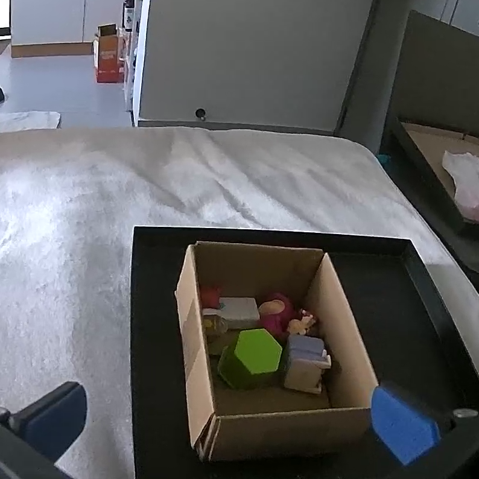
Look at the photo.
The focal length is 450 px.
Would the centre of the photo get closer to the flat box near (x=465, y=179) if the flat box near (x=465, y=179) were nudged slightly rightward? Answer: No.
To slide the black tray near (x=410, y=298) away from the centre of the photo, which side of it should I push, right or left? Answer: Left.
